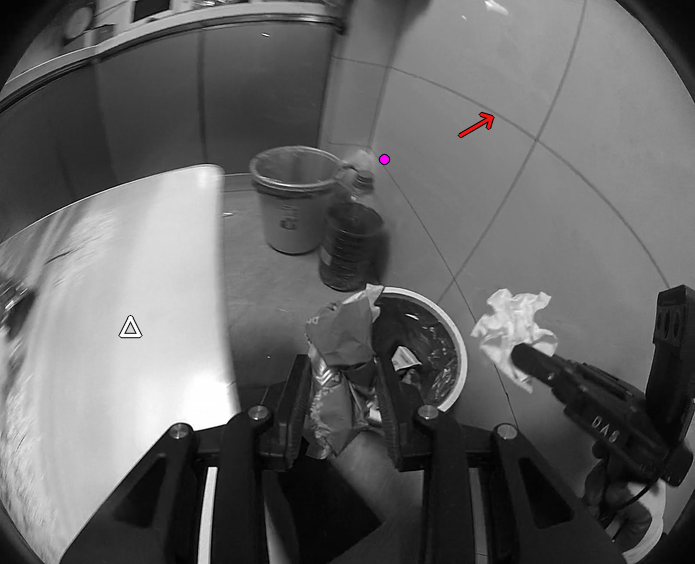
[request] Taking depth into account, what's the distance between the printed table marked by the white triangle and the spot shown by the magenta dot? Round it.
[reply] Roughly 75 centimeters
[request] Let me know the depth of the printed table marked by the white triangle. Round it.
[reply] Roughly 16 centimeters
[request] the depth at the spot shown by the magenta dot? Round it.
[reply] Roughly 72 centimeters
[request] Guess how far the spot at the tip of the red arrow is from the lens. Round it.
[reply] Roughly 31 centimeters
